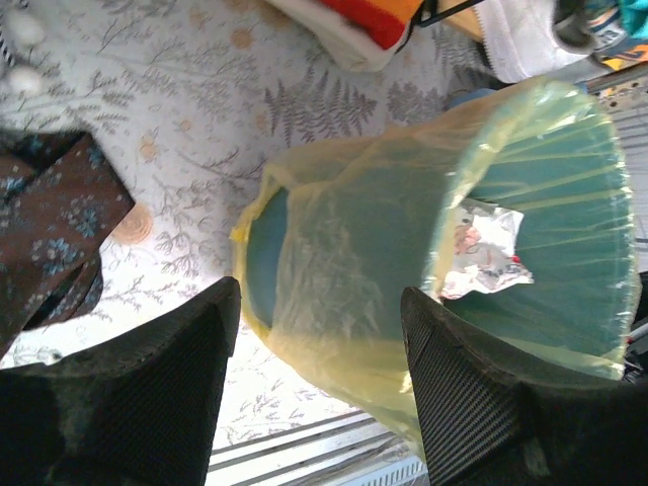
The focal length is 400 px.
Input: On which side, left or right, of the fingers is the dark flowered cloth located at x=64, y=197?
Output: left
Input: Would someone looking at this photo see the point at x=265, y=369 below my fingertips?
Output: yes
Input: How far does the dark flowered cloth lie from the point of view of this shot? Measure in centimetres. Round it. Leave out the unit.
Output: 30
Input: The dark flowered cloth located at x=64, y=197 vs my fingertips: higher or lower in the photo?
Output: higher
